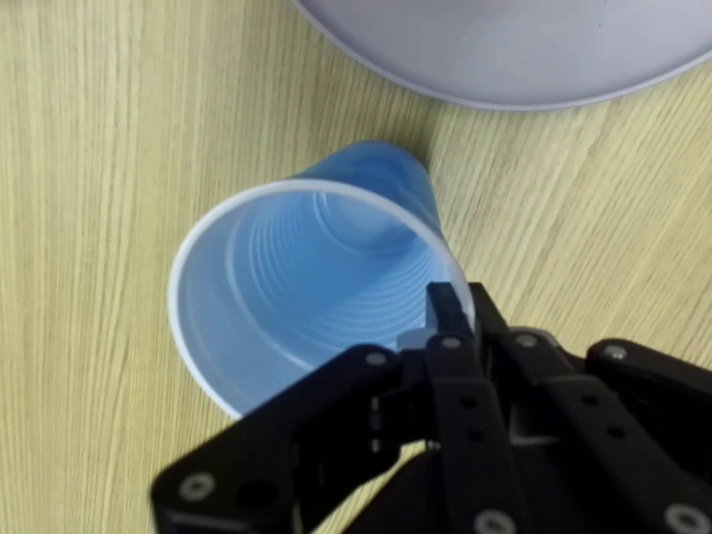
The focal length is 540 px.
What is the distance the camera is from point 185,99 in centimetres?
27.3

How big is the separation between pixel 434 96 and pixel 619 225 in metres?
0.12

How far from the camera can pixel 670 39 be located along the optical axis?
224 millimetres

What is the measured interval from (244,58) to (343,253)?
4.14 inches

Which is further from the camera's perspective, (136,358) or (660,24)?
(136,358)

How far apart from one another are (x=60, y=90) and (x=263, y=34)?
0.11 metres

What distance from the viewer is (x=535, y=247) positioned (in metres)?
0.28

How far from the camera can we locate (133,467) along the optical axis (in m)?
0.40

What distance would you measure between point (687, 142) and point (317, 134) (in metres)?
0.17

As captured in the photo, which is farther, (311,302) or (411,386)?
(311,302)

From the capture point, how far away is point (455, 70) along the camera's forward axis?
0.791ft

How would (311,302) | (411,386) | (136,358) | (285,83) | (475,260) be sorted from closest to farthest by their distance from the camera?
1. (411,386)
2. (311,302)
3. (285,83)
4. (475,260)
5. (136,358)

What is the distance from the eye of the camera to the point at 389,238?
0.28 metres

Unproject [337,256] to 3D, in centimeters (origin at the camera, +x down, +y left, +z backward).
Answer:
(-0.5, 0.9, -25.8)

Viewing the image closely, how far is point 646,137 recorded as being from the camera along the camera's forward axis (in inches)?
9.89

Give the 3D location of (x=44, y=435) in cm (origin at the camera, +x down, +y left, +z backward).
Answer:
(12.4, 22.8, -39.9)

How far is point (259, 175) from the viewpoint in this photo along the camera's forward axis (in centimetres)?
28.6

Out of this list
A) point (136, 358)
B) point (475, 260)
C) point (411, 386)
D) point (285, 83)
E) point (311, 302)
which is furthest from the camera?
point (136, 358)

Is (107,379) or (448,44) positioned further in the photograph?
(107,379)

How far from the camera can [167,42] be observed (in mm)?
262

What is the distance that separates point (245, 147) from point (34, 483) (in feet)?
1.09

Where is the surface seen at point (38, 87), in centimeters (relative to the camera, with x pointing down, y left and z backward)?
(-9.3, 16.5, -28.1)

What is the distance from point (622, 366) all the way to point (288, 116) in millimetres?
203
